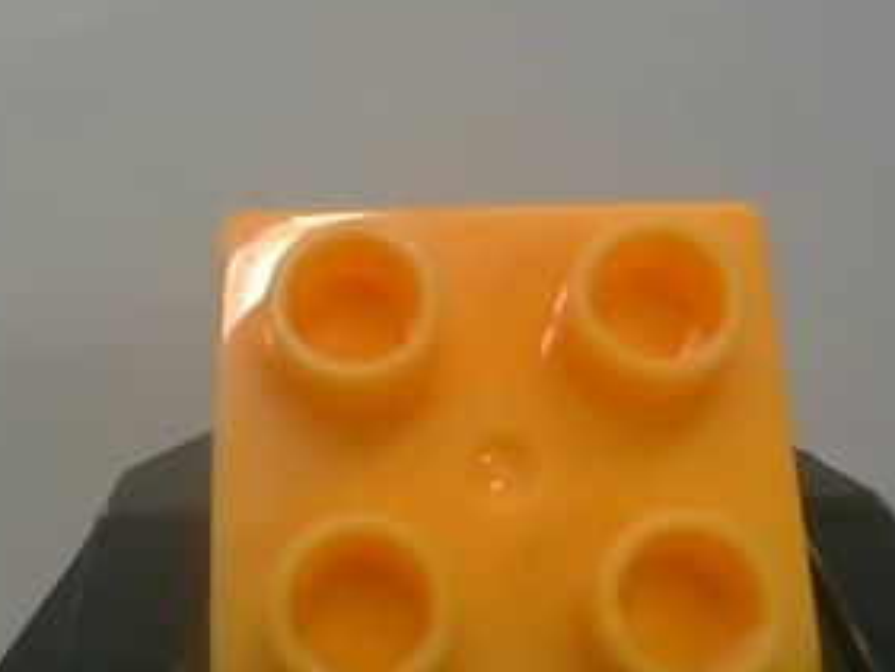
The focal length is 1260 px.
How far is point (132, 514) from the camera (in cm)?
7.8
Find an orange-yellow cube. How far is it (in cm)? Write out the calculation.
Location: (514, 552)
Edges: (215, 493), (795, 486)
Size in the image = √((795 - 215)² + (493 - 486)²) = 580 px
True size ≈ 3.3 cm
Distance from the camera = focal length × true size / size in the image = 1260 × 3.3 / 580 = 7.2 cm
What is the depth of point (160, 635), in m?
0.068
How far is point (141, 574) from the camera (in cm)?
7.3
